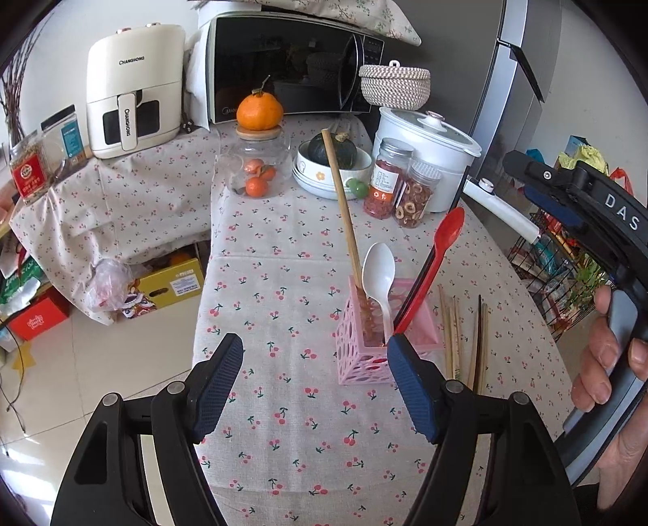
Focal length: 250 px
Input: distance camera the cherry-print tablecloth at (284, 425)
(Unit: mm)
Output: Close to 214 millimetres.
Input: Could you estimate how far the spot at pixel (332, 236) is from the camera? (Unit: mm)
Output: I'd estimate 408 millimetres.
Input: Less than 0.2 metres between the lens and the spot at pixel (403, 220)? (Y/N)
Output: N.
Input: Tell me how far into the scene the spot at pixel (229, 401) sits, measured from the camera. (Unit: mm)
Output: 222 millimetres.
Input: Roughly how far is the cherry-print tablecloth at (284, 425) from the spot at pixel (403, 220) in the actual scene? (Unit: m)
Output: Looks like 0.399 metres.
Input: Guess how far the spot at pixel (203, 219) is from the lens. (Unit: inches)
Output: The depth is 22.6 inches.
